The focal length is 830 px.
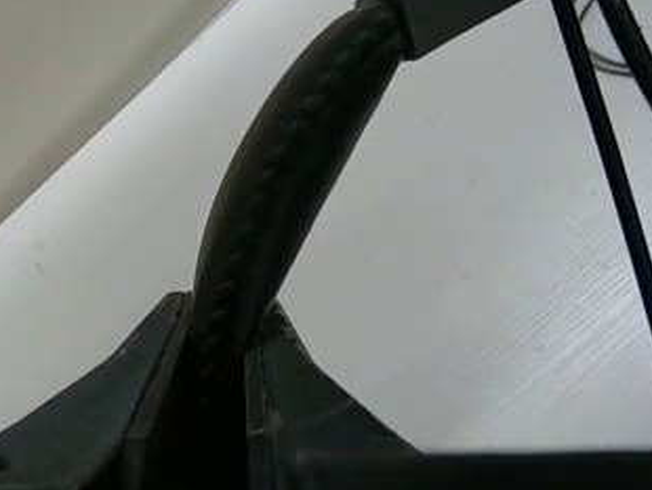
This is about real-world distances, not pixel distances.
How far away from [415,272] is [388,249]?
0.026 m

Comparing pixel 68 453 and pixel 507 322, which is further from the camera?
pixel 507 322

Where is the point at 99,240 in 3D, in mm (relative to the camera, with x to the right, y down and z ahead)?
(-182, -3, 650)

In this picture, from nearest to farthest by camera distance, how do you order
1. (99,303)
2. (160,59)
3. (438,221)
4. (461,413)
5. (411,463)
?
(411,463)
(461,413)
(438,221)
(99,303)
(160,59)

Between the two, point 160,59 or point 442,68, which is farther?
point 160,59

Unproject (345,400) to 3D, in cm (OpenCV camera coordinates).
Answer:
(0.2, 1.8, 9.5)

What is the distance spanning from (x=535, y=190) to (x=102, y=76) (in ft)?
1.180

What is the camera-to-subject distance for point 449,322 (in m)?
0.542

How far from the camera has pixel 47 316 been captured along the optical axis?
64.2cm

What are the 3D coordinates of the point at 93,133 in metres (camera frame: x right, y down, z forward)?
(-0.199, -0.095, 0.690)

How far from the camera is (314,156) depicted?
11.0 cm

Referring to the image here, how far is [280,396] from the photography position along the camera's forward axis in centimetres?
9.5

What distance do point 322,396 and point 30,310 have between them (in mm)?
603

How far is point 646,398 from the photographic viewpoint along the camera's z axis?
1.613ft

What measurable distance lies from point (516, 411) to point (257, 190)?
435mm

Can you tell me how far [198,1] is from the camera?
685 millimetres

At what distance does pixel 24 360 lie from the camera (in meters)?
0.634

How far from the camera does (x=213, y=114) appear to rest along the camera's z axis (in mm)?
657

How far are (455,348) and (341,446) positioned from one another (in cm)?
46.4

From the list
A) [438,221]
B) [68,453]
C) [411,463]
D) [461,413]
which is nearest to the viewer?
[411,463]

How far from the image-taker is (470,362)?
0.530 meters

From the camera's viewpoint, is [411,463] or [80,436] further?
[80,436]

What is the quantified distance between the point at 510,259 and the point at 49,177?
391 mm
